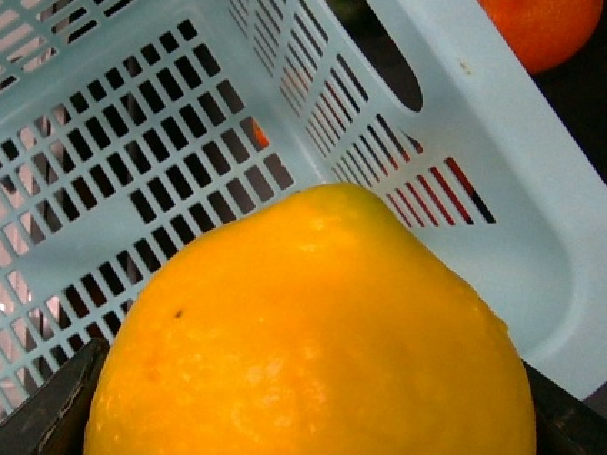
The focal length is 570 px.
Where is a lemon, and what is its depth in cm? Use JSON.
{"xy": [312, 398], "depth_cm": 6.3}
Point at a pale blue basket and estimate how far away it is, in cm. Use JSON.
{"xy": [469, 99], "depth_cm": 14.8}
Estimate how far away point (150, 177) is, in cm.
34.9
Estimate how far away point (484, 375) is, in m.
0.07
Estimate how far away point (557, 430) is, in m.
0.07
